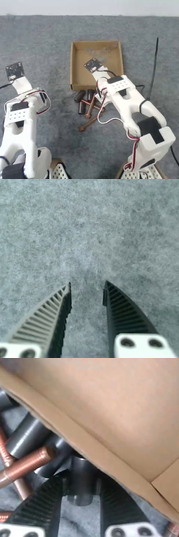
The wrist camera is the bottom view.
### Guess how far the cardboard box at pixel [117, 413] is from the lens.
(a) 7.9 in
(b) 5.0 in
b

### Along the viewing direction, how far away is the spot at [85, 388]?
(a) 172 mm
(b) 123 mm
b

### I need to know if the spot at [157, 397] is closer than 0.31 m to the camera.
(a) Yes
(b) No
a

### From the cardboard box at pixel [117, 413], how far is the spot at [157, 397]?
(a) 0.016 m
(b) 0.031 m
b

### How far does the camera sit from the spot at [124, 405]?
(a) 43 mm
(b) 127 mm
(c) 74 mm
b

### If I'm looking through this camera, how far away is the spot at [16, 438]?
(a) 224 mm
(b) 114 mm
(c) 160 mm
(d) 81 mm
b

